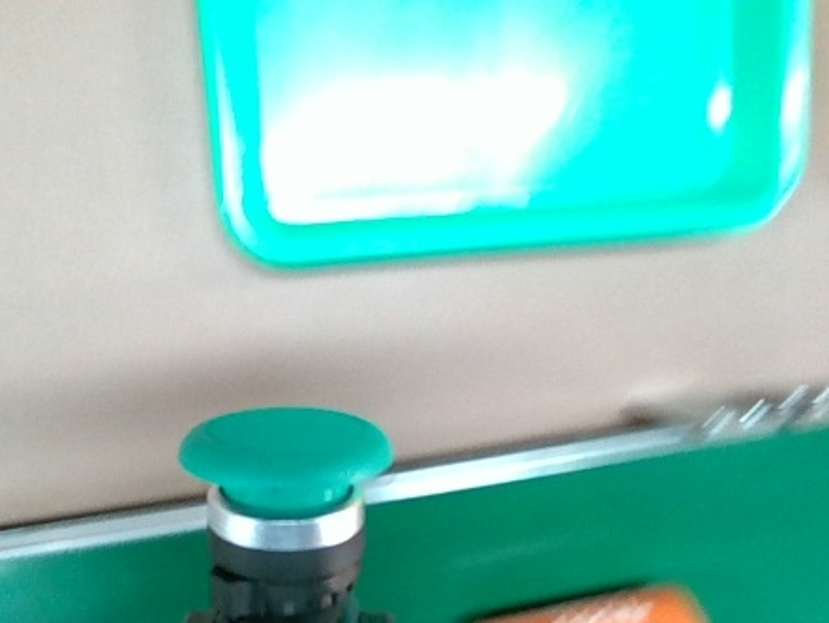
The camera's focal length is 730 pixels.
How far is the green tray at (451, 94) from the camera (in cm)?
31.3
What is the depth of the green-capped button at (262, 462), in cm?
13.3
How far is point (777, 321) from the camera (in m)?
0.346
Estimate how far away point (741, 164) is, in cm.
32.4
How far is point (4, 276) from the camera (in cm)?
32.0
